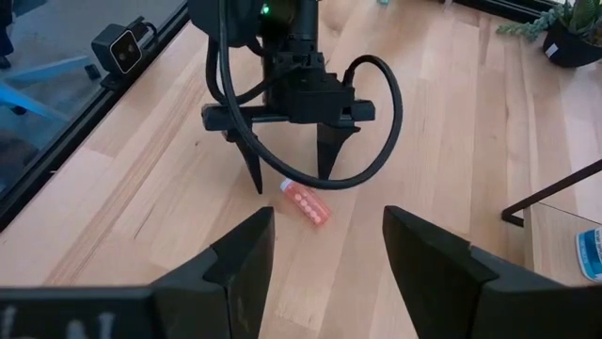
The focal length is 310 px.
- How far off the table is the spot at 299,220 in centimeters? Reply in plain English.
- Measured up from the table, the spot at 299,220 is at 0.0 centimetres.
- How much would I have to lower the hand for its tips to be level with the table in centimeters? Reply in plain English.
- To bring its tips level with the table, the hand must descend 22.6 centimetres.
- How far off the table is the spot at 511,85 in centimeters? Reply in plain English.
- Measured up from the table, the spot at 511,85 is at 0.0 centimetres.
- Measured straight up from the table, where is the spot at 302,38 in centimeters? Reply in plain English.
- Measured up from the table, the spot at 302,38 is at 14.0 centimetres.
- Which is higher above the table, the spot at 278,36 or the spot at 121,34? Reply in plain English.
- Of the spot at 278,36 and the spot at 121,34, the spot at 278,36 is higher.
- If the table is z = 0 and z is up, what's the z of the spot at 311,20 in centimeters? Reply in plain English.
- Relative to the table, the height of the spot at 311,20 is 14.9 centimetres.
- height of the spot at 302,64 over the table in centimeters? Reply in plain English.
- Relative to the table, the height of the spot at 302,64 is 12.7 centimetres.
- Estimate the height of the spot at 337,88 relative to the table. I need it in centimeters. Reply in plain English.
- Relative to the table, the height of the spot at 337,88 is 14.0 centimetres.
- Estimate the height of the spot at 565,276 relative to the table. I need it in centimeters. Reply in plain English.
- The spot at 565,276 is 4.6 centimetres above the table.
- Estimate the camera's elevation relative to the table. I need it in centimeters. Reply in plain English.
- The camera is 32.8 centimetres above the table.
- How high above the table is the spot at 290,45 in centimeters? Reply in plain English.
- Measured up from the table, the spot at 290,45 is at 13.7 centimetres.
